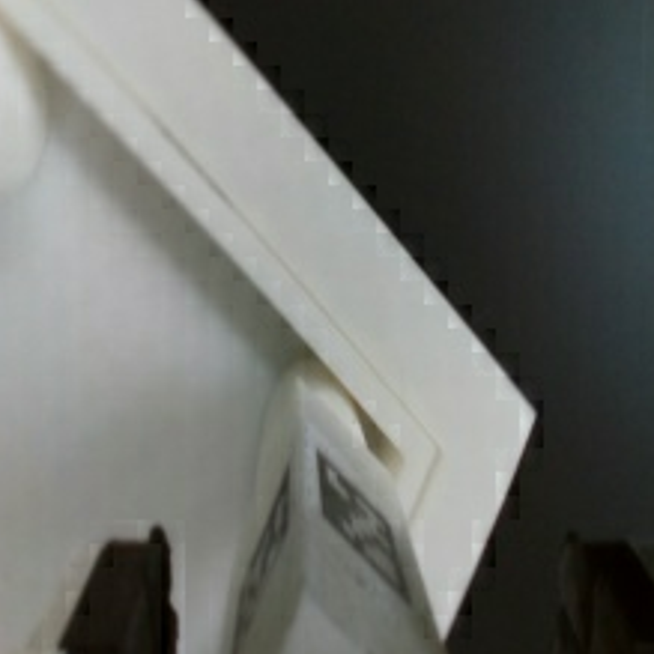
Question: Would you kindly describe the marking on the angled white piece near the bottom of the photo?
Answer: It has dark, black-and-white printed patches on its faces.

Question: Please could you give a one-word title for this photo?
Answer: Corner

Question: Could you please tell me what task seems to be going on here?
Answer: The gripper seems to be handling or approaching a white piece in the corner of a white frame or tray.

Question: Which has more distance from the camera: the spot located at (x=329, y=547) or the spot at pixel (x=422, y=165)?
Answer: I think the spot at pixel (x=422, y=165).

